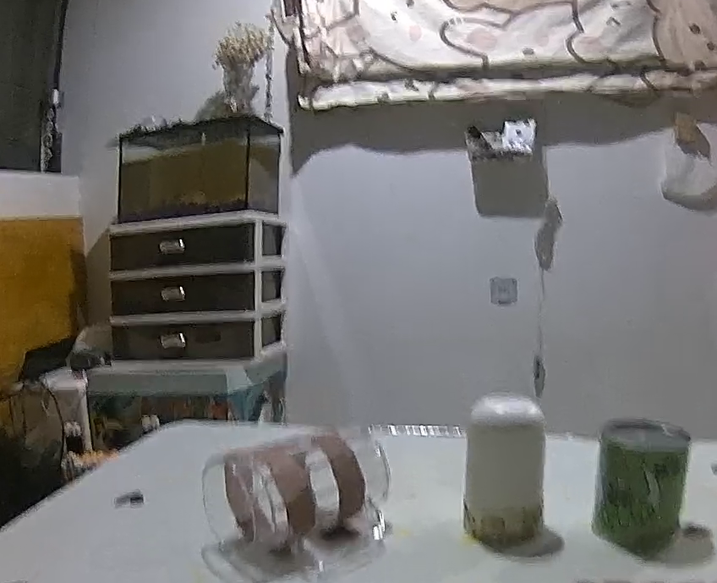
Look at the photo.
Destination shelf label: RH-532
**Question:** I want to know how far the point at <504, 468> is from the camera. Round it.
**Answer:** It's roughly 44 cm from the lens.

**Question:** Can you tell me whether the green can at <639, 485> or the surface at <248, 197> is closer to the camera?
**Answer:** The green can at <639, 485>, I think.

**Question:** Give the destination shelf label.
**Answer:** RH-532

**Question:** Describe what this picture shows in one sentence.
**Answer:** A white table holds a clear object with brown bands lying on its side, a white rounded-top container and a green can, with a drawer unit topped by a glass tank against the wall behind.

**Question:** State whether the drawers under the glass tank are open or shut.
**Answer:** The drawers are shut.

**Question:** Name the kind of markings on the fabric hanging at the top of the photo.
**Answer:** Curvy dark outlines

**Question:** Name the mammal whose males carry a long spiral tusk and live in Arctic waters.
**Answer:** Narwhal

